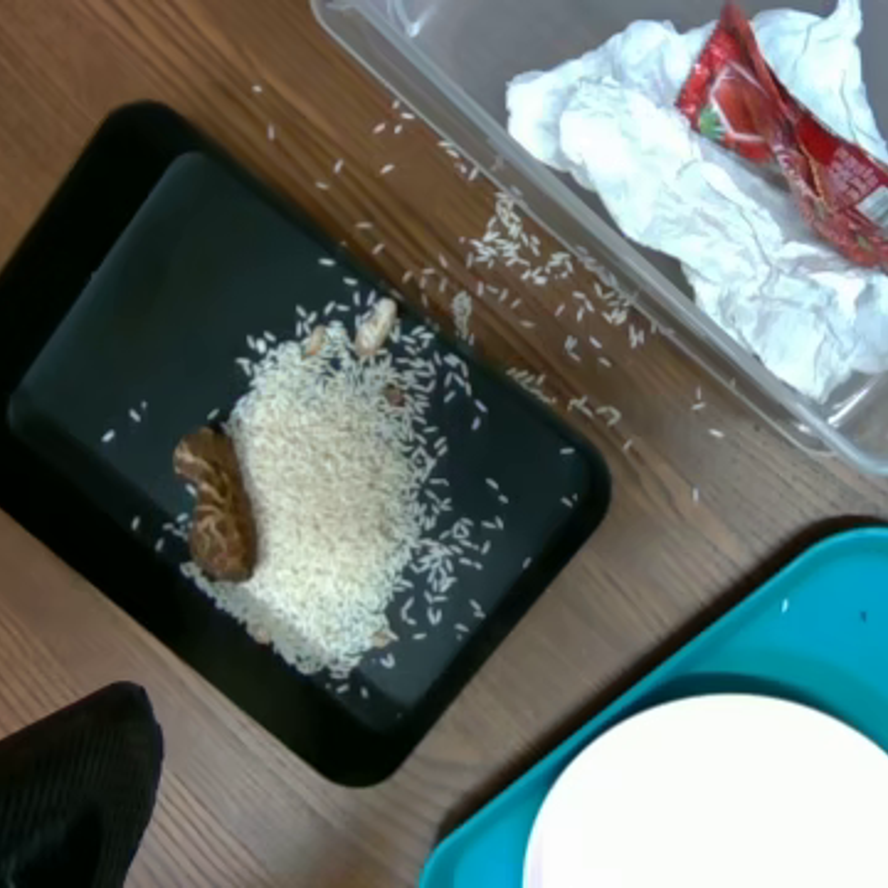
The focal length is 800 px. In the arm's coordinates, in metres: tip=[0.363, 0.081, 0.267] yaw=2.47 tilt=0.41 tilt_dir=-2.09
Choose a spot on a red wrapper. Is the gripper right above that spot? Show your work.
Red wrapper: pixel (869, 210)
Going straight down, the gripper lands at: (585, 495)
Offset right in the image ≈ 0.106 m
Offset up in the image ≈ 0.115 m
Image right, in the arm's axes = (cos(yaw), sin(yaw)) = (cos(2.47), sin(2.47)) = (-0.783, 0.622)
Image up, in the arm's axes = (-sin(yaw), cos(yaw)) = (-0.622, -0.783)
Move = offset right * image right + offset up * image up = 0.106 * (-0.783, 0.622) + 0.115 * (-0.622, -0.783) = (-0.155, -0.024) m
New position = tip + move = (0.363, 0.081) + (-0.155, -0.024) = (0.208, 0.057) m
Distance to move = sqrt((-0.155)^2 + (-0.024)^2) = 0.157 m
Lined up (within 0.02 m)? 0.157 >= 0.02, so no
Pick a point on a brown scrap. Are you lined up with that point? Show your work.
Brown scrap: pixel (223, 538)
Going straight down, the gripper lands at: (585, 495)
Offset right in the image ≈ -0.163 m
Offset up in the image ≈ -0.021 m
Image right, in the arm's axes = (cos(yaw), sin(yaw)) = (cos(2.47), sin(2.47)) = (-0.783, 0.622)
Image up, in the arm's axes = (-sin(yaw), cos(yaw)) = (-0.622, -0.783)
Move = offset right * image right + offset up * image up = -0.163 * (-0.783, 0.622) + (-0.021) * (-0.622, -0.783) = (0.141, -0.085) m
New position = tip + move = (0.363, 0.081) + (0.141, -0.085) = (0.504, -0.004) m
Distance to move = sqrt(0.141^2 + (-0.085)^2) = 0.165 m
Lined up (within 0.02 m)? 0.165 >= 0.02, so no
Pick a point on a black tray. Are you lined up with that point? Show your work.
Black tray: pixel (166, 267)
Going straight down, the gripper lands at: (585, 495)
Offset right in the image ≈ -0.199 m
Offset up in the image ≈ 0.104 m
Image right, in the arm's axes = (cos(yaw), sin(yaw)) = (cos(2.47), sin(2.47)) = (-0.783, 0.622)
Image up, in the arm's axes = (-sin(yaw), cos(yaw)) = (-0.622, -0.783)
Move = offset right * image right + offset up * image up = -0.199 * (-0.783, 0.622) + 0.104 * (-0.622, -0.783) = (0.091, -0.205) m
New position = tip + move = (0.363, 0.081) + (0.091, -0.205) = (0.454, -0.124) m
Distance to move = sqrt(0.091^2 + (-0.205)^2) = 0.224 m
Lined up (within 0.02 m)? 0.224 >= 0.02, so no
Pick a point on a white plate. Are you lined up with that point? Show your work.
White plate: pixel (731, 790)
Going straight down, the gripper lands at: (585, 495)
Offset right in the image ≈ 0.069 m
Offset up in the image ≈ -0.132 m
Image right, in the arm's axes = (cos(yaw), sin(yaw)) = (cos(2.47), sin(2.47)) = (-0.783, 0.622)
Image up, in the arm's axes = (-sin(yaw), cos(yaw)) = (-0.622, -0.783)
Move = offset right * image right + offset up * image up = 0.069 * (-0.783, 0.622) + (-0.132) * (-0.622, -0.783) = (0.028, 0.146) m
New position = tip + move = (0.363, 0.081) + (0.028, 0.146) = (0.391, 0.227) m
Distance to move = sqrt(0.028^2 + 0.146^2) = 0.149 m
Lined up (within 0.02 m)? 0.149 >= 0.02, so no
